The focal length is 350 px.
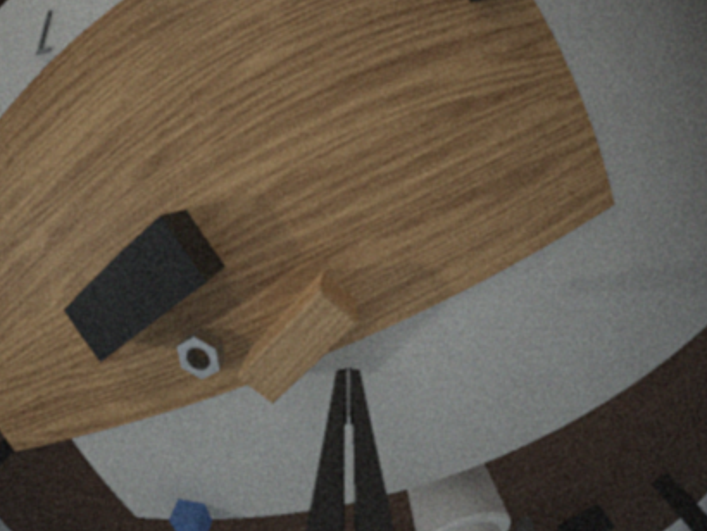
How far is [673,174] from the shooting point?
7.54 inches

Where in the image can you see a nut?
[197,361]

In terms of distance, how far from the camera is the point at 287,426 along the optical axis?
224mm

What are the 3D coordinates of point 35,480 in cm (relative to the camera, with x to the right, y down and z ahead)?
(-210.7, 150.7, 130.9)

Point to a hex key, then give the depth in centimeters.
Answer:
(43, 35), 14.0 centimeters

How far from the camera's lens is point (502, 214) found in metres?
0.19

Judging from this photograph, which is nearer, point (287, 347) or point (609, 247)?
point (287, 347)

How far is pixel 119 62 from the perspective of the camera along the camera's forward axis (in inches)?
6.11

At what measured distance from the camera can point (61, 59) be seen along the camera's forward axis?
148 mm

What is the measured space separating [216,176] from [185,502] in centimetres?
28.8

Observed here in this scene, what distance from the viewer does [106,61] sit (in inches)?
6.05

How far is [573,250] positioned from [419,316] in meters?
0.11

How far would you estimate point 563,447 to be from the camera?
1.29 m

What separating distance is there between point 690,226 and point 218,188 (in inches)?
14.77

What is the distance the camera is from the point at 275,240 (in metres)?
0.19

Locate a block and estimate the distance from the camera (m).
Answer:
(299, 338), 0.166 m

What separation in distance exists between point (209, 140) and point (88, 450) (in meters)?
0.31

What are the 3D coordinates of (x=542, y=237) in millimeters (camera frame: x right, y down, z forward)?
(118, -16, 195)

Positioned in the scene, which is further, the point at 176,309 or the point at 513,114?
the point at 176,309
